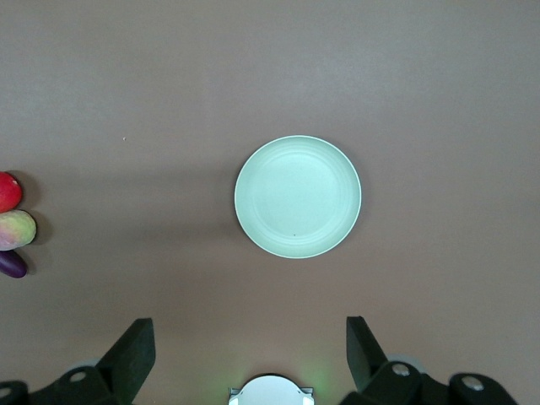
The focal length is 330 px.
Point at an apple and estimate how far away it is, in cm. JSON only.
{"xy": [8, 191], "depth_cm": 56.6}
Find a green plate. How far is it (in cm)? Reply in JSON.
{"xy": [298, 196], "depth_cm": 59.9}
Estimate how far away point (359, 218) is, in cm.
61.2
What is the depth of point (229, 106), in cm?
56.6
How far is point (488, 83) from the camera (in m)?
0.546
